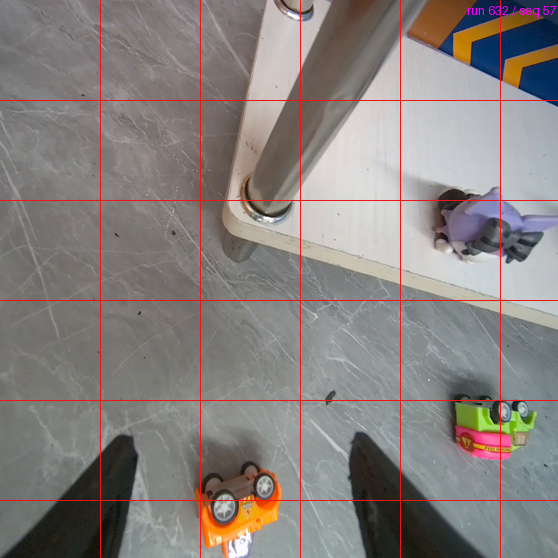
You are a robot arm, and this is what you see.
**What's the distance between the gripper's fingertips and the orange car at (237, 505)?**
84 mm

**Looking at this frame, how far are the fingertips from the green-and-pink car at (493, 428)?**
218 mm

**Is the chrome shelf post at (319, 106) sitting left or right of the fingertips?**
right

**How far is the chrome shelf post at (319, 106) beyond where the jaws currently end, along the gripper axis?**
60 mm

